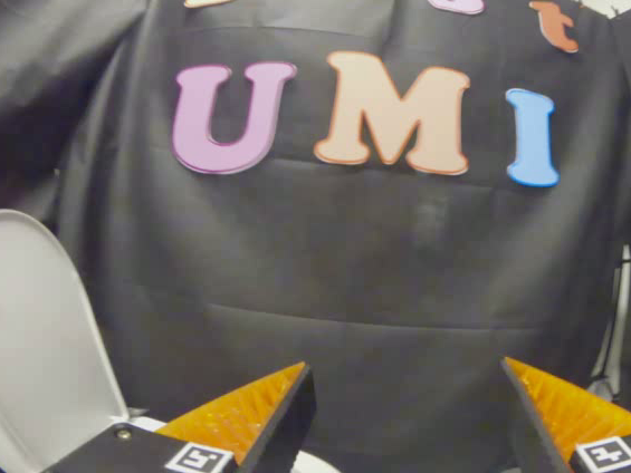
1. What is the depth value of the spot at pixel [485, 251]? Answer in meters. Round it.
0.82
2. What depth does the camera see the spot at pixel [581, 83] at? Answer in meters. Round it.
0.81
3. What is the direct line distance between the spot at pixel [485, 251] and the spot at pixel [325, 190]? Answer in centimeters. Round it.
42
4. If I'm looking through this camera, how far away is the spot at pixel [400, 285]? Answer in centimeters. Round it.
82
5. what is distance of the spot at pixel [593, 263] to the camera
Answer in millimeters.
817
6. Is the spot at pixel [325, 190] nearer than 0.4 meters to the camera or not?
No
